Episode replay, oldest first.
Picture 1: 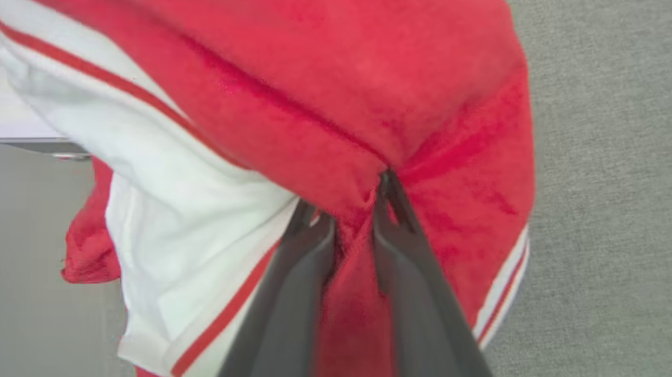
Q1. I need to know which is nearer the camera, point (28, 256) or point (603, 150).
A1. point (603, 150)

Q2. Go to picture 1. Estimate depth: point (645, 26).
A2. roughly 0.200 m

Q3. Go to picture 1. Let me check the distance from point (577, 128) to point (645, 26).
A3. roughly 0.070 m

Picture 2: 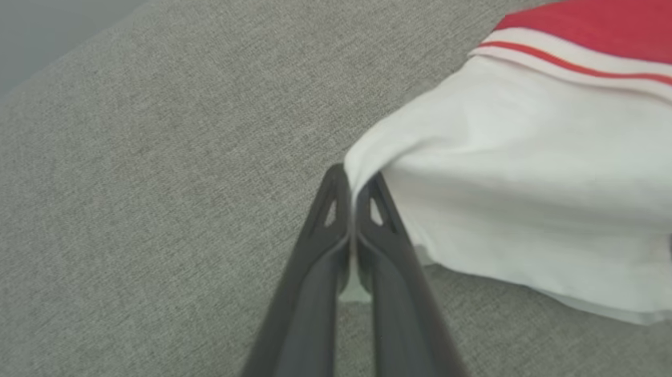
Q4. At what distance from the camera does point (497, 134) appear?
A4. roughly 0.112 m

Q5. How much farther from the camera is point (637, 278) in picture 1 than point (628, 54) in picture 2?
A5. 0.074 m

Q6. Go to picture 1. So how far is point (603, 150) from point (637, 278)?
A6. roughly 0.064 m

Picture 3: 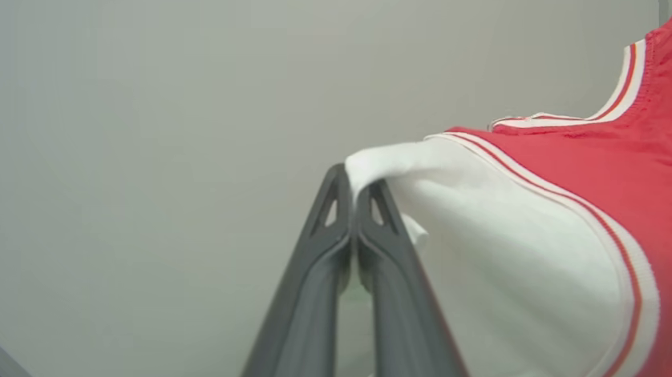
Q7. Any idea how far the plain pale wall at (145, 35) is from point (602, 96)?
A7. roughly 0.726 m

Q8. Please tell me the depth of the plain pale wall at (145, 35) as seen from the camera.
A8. roughly 0.422 m

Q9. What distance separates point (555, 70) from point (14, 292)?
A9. roughly 0.828 m

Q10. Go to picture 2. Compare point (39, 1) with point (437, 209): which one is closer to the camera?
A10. point (437, 209)

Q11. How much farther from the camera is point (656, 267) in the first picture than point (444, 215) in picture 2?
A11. 0.069 m

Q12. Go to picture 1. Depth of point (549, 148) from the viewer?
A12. roughly 0.204 m

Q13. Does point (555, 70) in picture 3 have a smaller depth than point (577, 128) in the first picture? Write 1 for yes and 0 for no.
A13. 0

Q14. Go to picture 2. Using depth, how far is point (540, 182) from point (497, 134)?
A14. roughly 0.018 m

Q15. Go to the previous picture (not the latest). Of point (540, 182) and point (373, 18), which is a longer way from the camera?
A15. point (373, 18)

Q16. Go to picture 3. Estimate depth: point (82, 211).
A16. roughly 0.476 m

